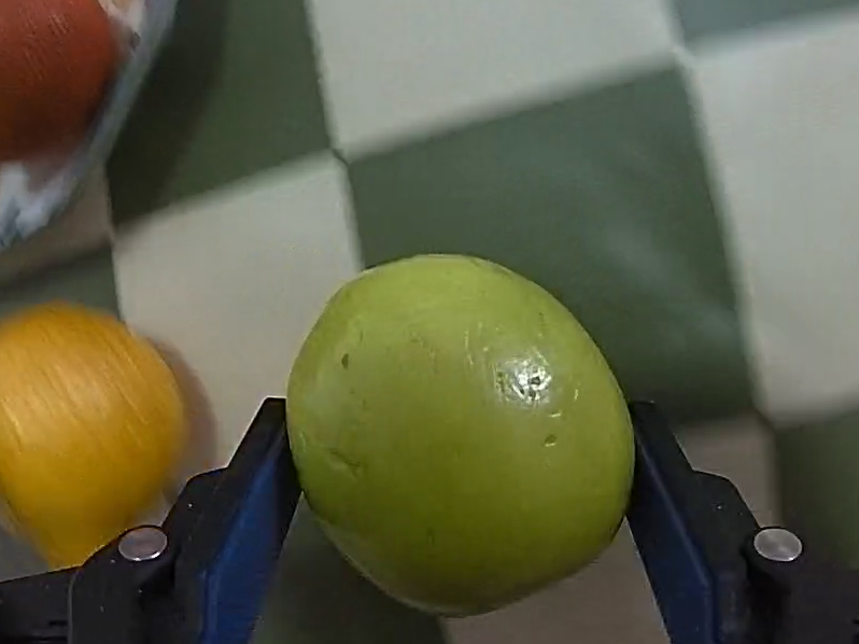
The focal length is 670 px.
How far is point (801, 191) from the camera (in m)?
0.12
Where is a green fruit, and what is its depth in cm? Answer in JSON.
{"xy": [459, 422], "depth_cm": 8.5}
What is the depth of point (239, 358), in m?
0.16
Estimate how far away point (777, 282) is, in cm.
12.0
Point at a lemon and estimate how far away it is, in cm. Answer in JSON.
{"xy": [70, 422], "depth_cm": 12.2}
